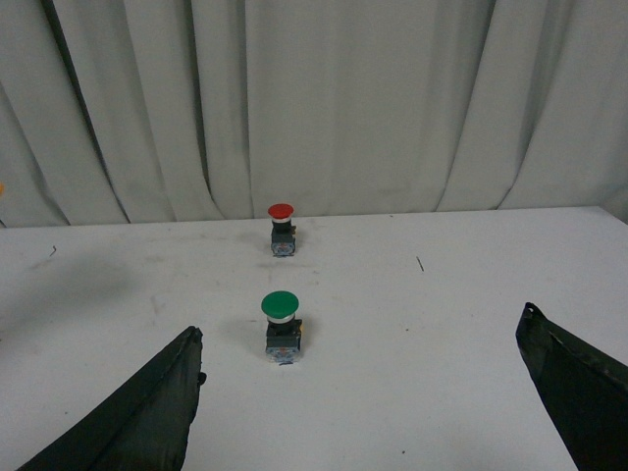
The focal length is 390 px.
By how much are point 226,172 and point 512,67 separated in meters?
0.458

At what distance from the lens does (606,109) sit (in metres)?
0.599

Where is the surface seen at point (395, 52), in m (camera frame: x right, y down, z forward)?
(0.114, -0.263, 0.544)

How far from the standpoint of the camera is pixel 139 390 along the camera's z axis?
75 mm

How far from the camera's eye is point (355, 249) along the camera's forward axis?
0.615 meters

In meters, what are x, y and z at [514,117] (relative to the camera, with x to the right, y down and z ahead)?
(0.309, -0.190, 0.599)

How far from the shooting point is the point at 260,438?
0.351m

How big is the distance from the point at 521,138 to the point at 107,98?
639 millimetres

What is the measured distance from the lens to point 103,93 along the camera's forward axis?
1.837 ft

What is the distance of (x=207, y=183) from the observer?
660 mm

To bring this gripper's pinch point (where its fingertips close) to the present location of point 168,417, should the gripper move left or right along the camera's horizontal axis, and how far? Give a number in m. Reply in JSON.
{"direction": "left", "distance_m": 0.038}

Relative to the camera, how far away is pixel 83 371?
420mm

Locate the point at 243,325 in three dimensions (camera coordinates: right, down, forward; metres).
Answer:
(-0.086, 0.104, 0.476)

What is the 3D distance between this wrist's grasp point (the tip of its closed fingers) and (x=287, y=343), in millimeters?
313

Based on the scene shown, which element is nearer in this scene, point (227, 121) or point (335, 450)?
point (335, 450)

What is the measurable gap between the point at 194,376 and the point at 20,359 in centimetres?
47.0

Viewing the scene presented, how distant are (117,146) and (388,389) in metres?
0.529

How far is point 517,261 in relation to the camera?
580 millimetres

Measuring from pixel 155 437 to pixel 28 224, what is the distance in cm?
78.6

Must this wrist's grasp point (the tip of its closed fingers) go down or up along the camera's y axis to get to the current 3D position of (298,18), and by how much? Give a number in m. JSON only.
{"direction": "up", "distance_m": 0.319}

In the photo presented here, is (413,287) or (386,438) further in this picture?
(413,287)

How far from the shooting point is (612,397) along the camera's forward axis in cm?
7.3

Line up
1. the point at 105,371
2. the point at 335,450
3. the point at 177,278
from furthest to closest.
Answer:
the point at 177,278 → the point at 105,371 → the point at 335,450

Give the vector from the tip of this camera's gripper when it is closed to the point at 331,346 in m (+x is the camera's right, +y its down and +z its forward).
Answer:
(0.011, 0.098, 0.342)

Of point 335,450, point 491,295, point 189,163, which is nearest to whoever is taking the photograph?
point 335,450

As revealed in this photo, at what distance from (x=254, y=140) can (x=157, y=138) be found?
0.485ft

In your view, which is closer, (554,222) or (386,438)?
(386,438)
